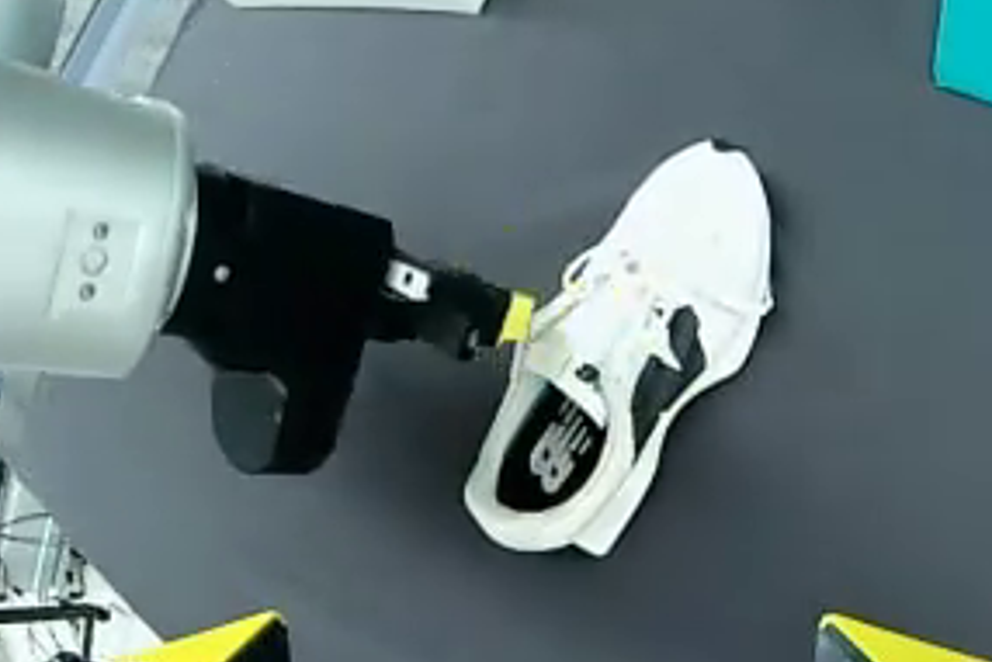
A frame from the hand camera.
- If the robot grabbed at the view's centre and missed the shoe, which way should the next attempt move, right or left?
- Right.
- Which side of the image is free of the shoe, left or right?
- Left.
- If the items were numbered upward starting from the bottom of the picture, which of the shoe or the black insole gets the larger number?
- The shoe.
